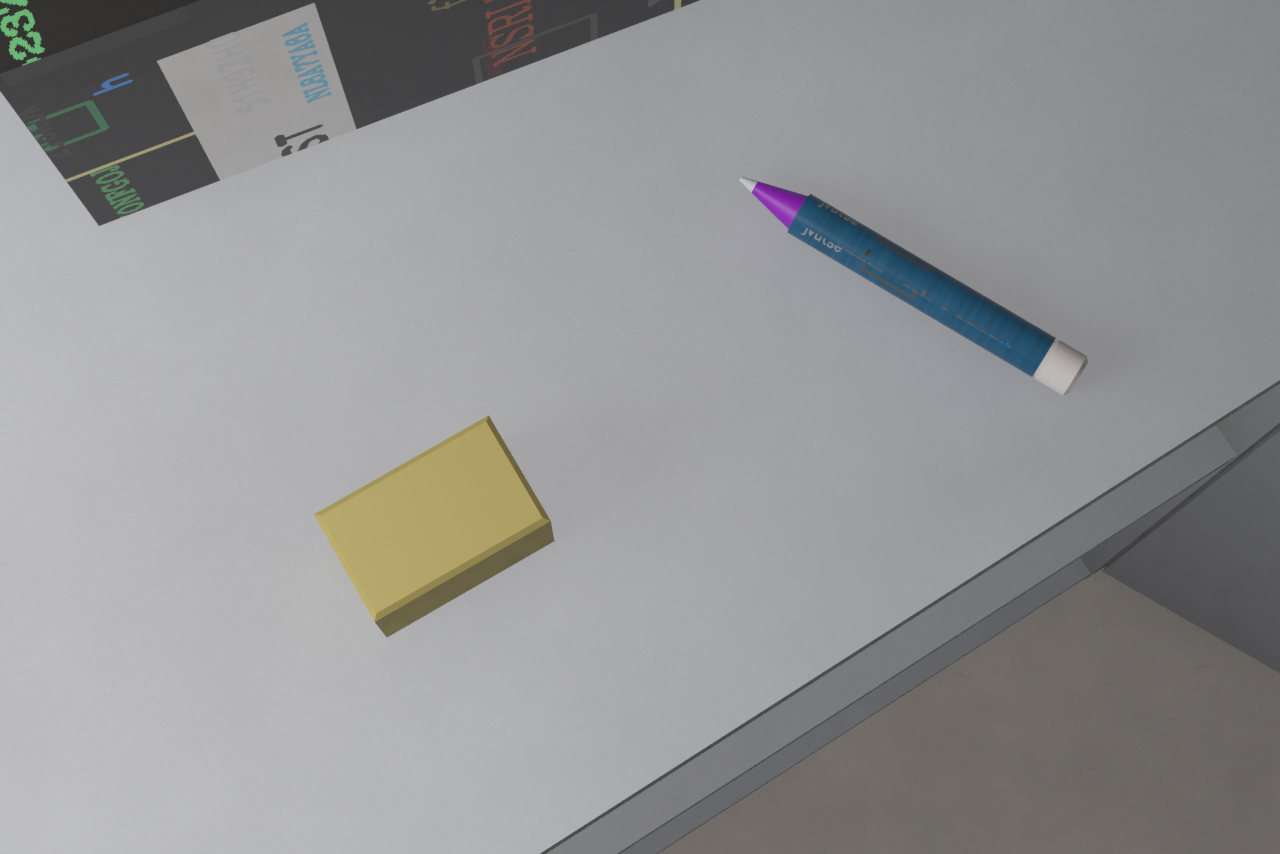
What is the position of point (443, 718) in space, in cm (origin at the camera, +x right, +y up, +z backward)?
(-4.5, -6.7, -54.1)

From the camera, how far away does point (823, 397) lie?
0.56m

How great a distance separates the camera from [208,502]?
0.55 metres

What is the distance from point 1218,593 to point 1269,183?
48.9cm

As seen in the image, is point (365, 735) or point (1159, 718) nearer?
point (365, 735)

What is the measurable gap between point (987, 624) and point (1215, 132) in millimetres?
540

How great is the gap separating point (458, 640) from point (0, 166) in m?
0.16

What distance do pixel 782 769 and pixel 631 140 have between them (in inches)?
21.76

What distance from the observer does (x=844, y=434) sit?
1.825 feet

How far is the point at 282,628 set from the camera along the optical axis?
54.6 cm

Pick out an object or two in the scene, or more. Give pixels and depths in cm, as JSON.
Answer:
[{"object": "block", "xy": [436, 526], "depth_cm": 52.1}]

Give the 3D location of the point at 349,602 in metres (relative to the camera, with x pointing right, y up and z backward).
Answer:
(-0.067, -0.041, -0.547)

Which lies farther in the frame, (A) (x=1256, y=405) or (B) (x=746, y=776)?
(B) (x=746, y=776)

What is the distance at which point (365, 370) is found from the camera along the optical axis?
22.00 inches

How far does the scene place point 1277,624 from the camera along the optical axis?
1.02 metres

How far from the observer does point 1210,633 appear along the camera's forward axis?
1099 mm

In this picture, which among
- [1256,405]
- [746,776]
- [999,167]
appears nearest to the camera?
[999,167]

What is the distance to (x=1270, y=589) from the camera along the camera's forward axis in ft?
3.22
